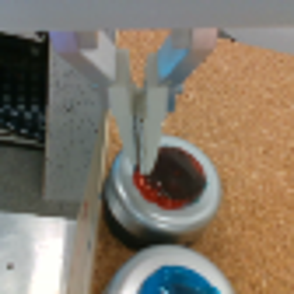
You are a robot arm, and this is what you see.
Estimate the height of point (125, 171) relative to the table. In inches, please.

Its height is 1.5 inches.

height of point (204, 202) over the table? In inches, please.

It's 1.5 inches up.

